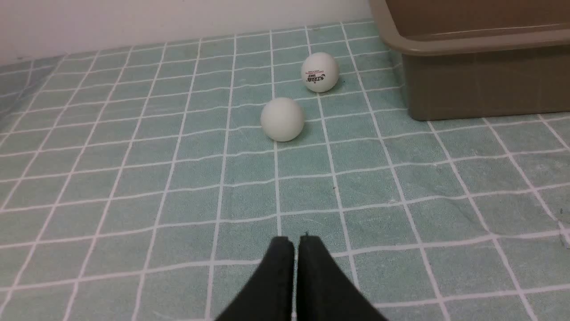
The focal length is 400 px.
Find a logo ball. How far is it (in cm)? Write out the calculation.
Position in the image: (320, 72)
Endpoints: (317, 53), (322, 92)
Apparent size = √((322 − 317)² + (92 − 53)²) = 39 px
Actual size ≈ 4.0 cm
Depth = focal length × actual size / apparent size = 400 × 4.0 / 39 = 41.0 cm
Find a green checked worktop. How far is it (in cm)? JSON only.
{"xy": [133, 178], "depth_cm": 34.8}
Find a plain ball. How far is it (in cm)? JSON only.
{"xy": [282, 119], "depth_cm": 35.1}
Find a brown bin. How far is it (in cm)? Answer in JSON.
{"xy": [481, 84], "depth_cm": 33.3}
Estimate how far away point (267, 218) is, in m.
0.30
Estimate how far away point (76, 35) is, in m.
0.54
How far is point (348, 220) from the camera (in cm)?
29.5
